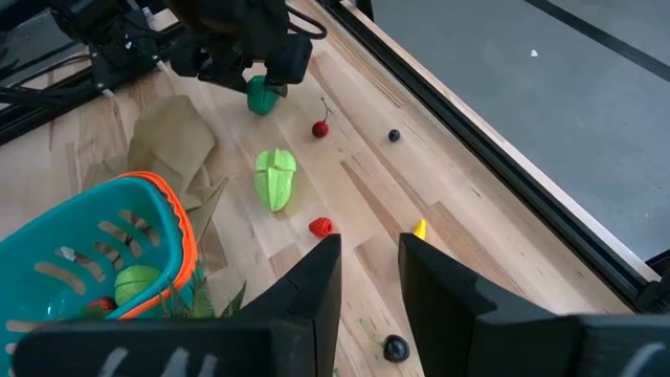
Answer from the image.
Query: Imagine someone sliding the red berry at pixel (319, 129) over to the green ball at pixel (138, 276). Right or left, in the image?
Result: left
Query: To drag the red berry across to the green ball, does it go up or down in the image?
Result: down
